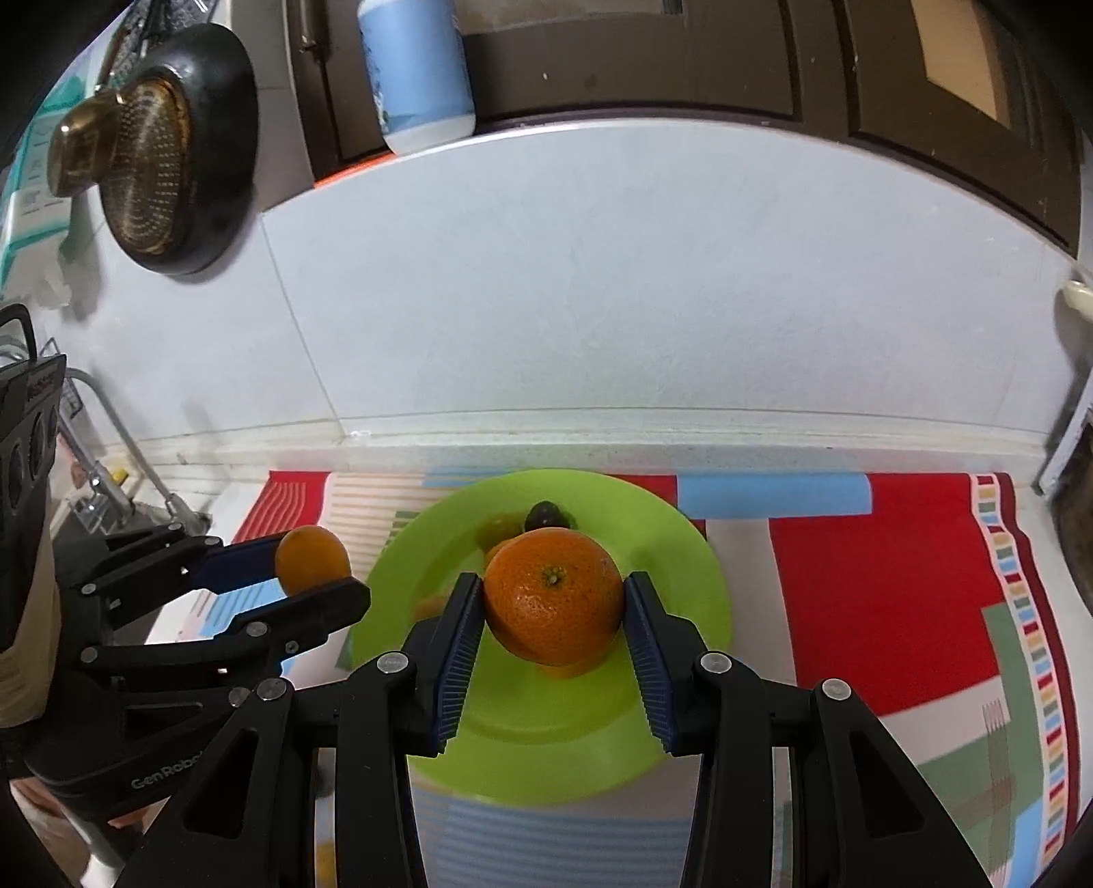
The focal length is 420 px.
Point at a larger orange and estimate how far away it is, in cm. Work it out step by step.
Pixel: (552, 580)
Endpoints: (484, 597), (622, 597)
Span in the image = 622 - 484 = 138 px
True span: about 3.8 cm
Depth = focal length * true span / span in the image = 420 * 3.8 / 138 = 11.6 cm
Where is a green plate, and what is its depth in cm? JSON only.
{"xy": [537, 738], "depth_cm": 18.0}
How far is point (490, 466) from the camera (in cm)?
31.4
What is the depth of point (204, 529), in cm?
33.8
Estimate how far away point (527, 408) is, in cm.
29.5
